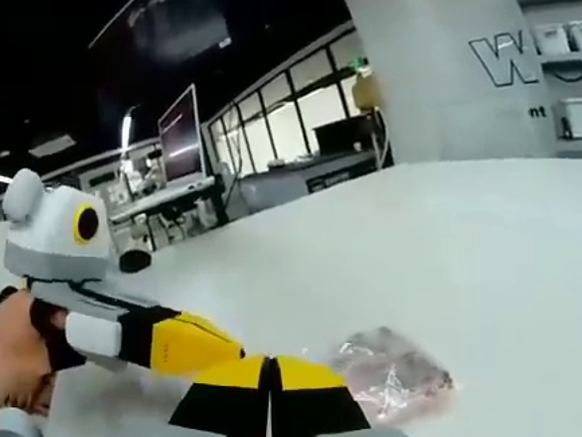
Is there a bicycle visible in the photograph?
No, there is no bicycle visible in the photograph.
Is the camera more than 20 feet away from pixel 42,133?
no
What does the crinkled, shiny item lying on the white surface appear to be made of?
Transparent plastic.
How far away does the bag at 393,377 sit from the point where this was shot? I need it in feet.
Its depth is about 0.5 feet.
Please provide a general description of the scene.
The image shows a white work surface in an indoor space, with black and yellow gripper jaws in the foreground and a second, similarly coloured device to the left. A clear, crinkled item lies on the surface. Behind it are a screen, a row of windows and a pale wall bearing dark lettering.
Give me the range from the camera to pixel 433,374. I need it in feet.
I'd estimate 0.5 feet.
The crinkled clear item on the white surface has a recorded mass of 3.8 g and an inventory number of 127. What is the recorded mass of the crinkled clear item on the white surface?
The recorded mass of the crinkled clear item is 3.8 g.
